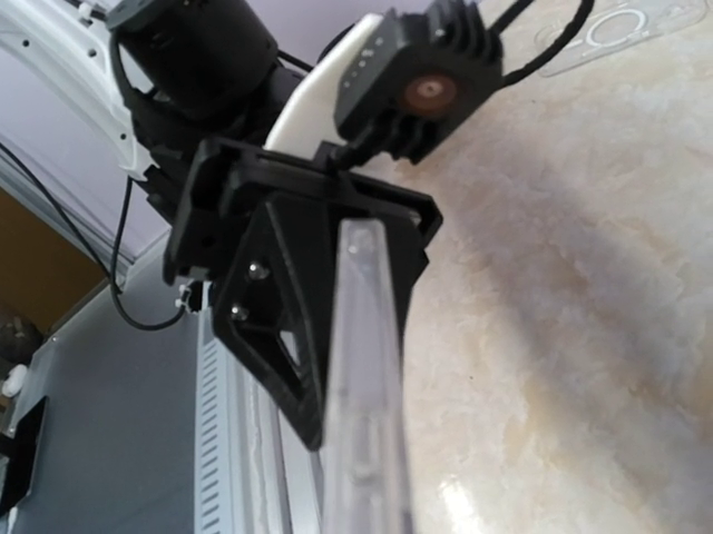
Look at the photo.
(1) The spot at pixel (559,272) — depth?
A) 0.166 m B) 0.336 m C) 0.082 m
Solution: B) 0.336 m
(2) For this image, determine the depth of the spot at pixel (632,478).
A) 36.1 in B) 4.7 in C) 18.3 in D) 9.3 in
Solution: D) 9.3 in
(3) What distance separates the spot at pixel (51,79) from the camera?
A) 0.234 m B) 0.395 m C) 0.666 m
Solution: B) 0.395 m
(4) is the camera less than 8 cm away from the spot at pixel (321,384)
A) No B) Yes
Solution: A) No
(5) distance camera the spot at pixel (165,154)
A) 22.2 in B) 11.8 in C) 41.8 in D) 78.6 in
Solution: B) 11.8 in
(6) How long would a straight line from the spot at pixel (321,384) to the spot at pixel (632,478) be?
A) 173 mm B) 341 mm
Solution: A) 173 mm
